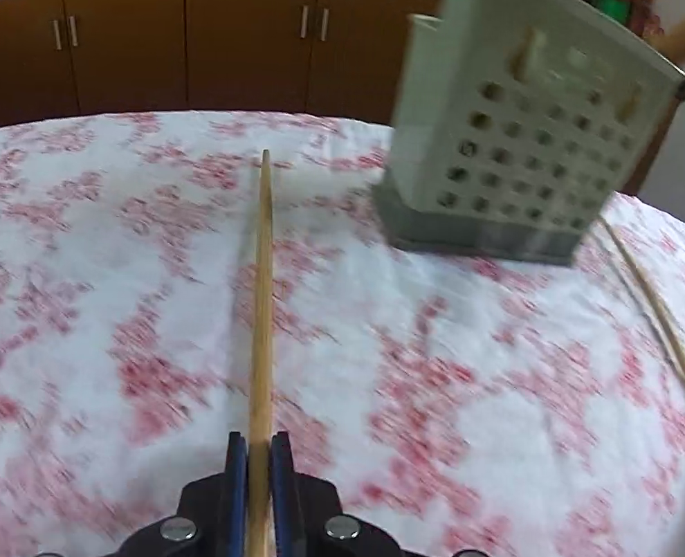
Query: Can you tell me which is farther away, point column 476, row 303 or point column 455, row 71?
Result: Point column 476, row 303
Query: Can you tell me which is farther away, point column 445, row 383 or point column 239, row 179?
Result: Point column 239, row 179
Query: Can you tell me which is farther away, point column 310, row 446 or point column 15, row 250?
Result: Point column 15, row 250
Query: Distance of point column 77, row 313 from the lens?
Result: Around 0.143 m
Query: How far off is point column 239, row 179 from point column 445, row 383?
Result: Around 0.152 m
Query: how far apart point column 310, row 446 and point column 476, row 303
Result: Around 0.107 m
